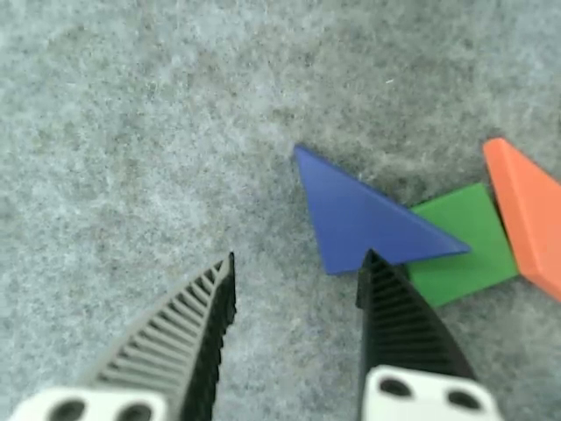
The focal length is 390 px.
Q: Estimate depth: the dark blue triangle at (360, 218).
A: Depth: 0.135 m.
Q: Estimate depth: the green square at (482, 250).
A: Depth: 0.138 m.
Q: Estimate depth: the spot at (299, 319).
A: Depth: 0.152 m.
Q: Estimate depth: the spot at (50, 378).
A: Depth: 0.156 m.
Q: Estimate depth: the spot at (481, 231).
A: Depth: 0.139 m.
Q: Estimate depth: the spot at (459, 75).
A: Depth: 0.149 m.
